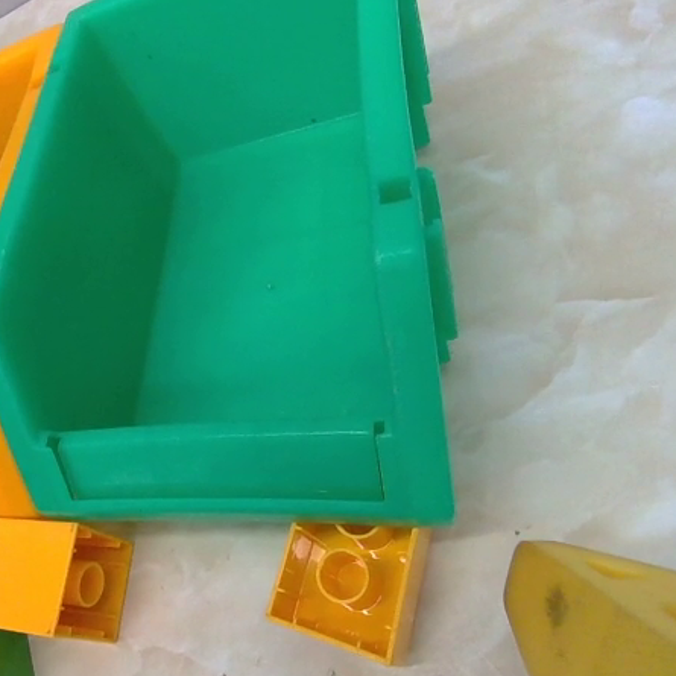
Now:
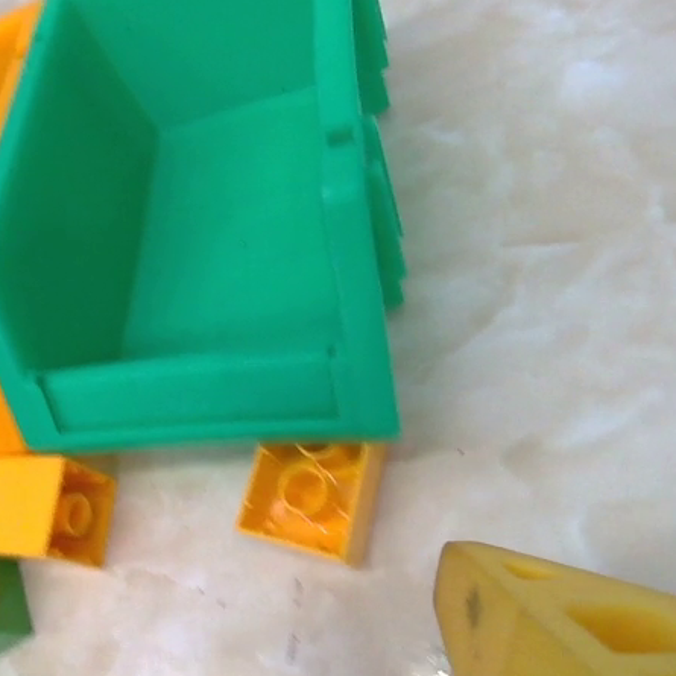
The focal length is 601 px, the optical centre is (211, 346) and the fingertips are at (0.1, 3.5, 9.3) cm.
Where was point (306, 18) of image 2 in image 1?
[342, 48]
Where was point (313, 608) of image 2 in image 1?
out of view
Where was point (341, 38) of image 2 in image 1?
[391, 76]
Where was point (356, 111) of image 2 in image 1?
[411, 162]
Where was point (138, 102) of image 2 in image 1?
[159, 132]
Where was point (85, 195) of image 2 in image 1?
[103, 233]
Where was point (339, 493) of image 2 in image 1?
[383, 579]
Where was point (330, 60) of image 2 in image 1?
[380, 101]
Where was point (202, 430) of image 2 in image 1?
[230, 504]
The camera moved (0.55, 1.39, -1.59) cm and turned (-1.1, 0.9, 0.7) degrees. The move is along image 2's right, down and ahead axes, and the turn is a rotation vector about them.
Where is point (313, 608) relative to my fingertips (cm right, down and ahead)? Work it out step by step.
In image 1: out of view, so can't triangulate
Depth by eye ≈ 17.1 cm
Right of the camera = (x − centre x) × depth ÷ focal length = (313 − 211) × 17.1 ÷ 601 = 2.9 cm
Down from the camera = (y − centre y) × depth ÷ focal length = (608 − 346) × 17.1 ÷ 601 = 7.5 cm
Offset = (right, down, depth) − fingertips = (2.9, 7.5, 17.1) − (0.1, 3.5, 9.3) = (2.8, 4.0, 7.8) cm
Between the fingers? no
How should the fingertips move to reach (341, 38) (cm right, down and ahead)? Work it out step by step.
In image 1: (391, 76)
Lens distortion: small
With the camera's turn undone = (391, 76) rotated by (1.1, -0.9, -0.7) degrees = (379, 61)
Shift in x = 379 − 341 = 38 px
Pixels from centre = 379 − 211 = 168 px
Depth = (focal length × move right − pixels from centre × move ahead) ÷ shift = (601 × 0.55 − 168 × (-1.59)) ÷ 38 = (330.55 − (-267.12)) ÷ 38 = 597.67 ÷ 38 = 15.7 cm
Right of the camera = (x − centre x) × depth ÷ focal length = (341 − 211) × 15.7 ÷ 601 = 3.4 cm
Down from the camera = (y − centre y) × depth ÷ focal length = (38 − 346) × 15.7 ÷ 601 = -8.0 cm
Offset = (right, down, depth) − fingertips = (3.4, -8.0, 15.7) − (0.1, 3.5, 9.3) = (3.3, -11.5, 6.4) cm
Between the fingers? no
